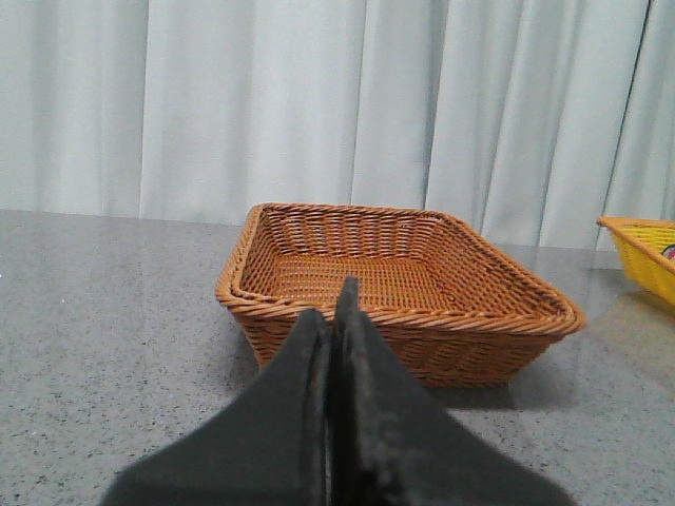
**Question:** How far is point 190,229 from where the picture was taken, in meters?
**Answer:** 0.761

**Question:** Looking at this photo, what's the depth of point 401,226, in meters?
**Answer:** 0.632

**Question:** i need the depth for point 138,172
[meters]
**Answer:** 0.770

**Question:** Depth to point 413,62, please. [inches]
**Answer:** 29.6

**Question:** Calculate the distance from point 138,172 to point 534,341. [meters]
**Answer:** 0.630

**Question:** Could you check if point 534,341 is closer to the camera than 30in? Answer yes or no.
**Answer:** yes

